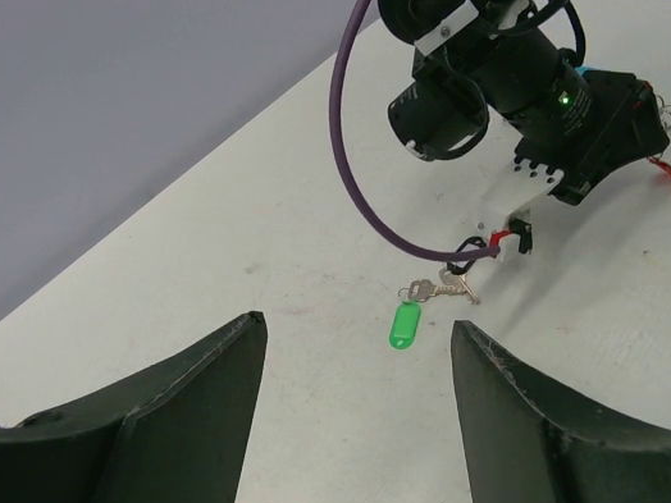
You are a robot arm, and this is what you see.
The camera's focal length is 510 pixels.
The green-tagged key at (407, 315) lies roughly 304 mm from the fingertips.
